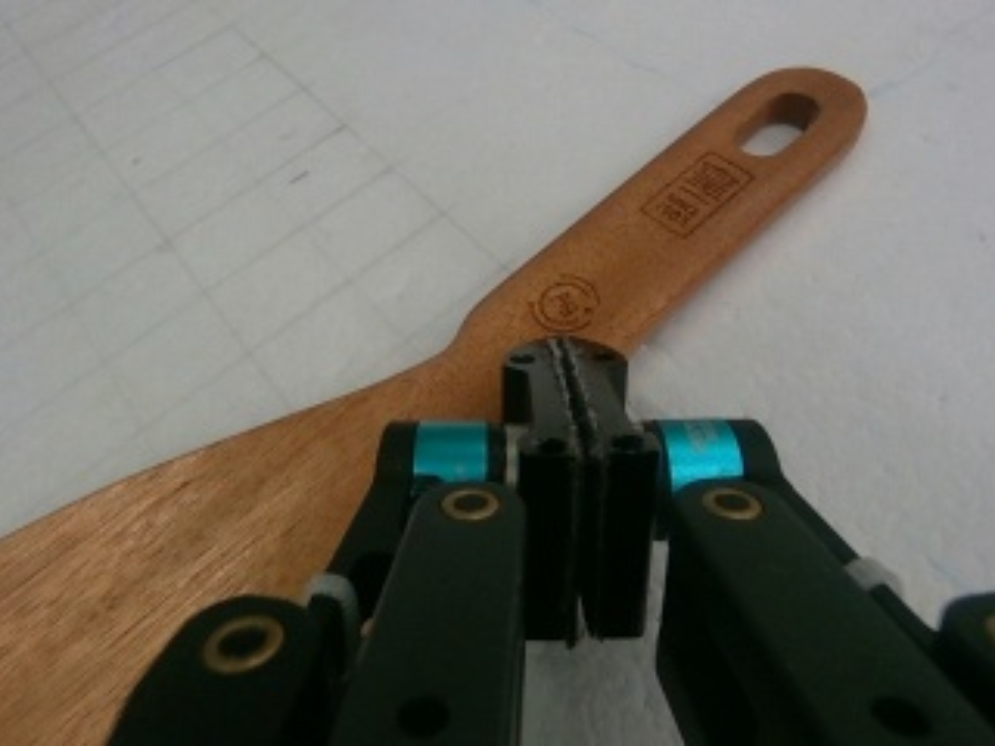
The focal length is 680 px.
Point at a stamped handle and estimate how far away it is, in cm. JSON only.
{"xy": [617, 271], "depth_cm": 10.8}
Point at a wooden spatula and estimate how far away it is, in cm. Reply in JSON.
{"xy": [4, 657], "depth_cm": 9.1}
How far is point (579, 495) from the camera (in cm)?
7.1
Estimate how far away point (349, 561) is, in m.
0.066
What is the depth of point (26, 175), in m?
0.164
